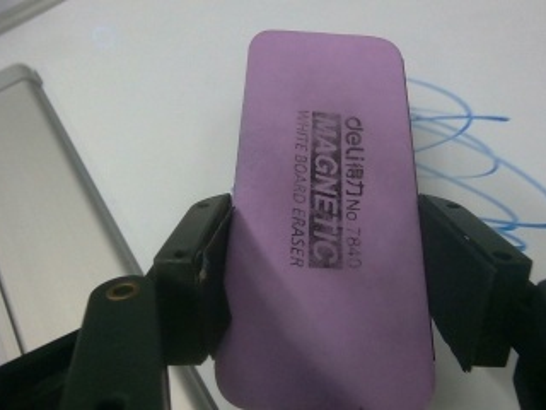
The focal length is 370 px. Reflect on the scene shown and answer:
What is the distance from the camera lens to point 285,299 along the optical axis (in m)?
0.083

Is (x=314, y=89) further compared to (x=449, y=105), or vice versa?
(x=449, y=105)

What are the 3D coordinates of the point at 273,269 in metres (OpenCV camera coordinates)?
(0.000, 0.015, 0.085)

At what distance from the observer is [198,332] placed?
0.238ft

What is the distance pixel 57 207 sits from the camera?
161 mm

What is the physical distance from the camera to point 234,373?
0.079m

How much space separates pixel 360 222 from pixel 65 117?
169mm

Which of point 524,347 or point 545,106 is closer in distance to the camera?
point 524,347

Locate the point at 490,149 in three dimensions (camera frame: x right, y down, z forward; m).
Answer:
(0.086, -0.022, 0.143)

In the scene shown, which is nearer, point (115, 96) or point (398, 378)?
point (398, 378)

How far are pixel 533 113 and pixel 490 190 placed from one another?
42 mm

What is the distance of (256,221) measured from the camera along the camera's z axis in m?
0.089

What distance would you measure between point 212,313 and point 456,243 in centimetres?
5.2

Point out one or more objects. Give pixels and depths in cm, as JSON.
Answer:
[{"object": "purple eraser", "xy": [325, 214], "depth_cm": 8.9}]

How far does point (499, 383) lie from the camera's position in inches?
4.22

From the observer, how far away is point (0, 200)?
16.8cm

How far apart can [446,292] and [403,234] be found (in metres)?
0.016

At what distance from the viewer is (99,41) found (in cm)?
21.2
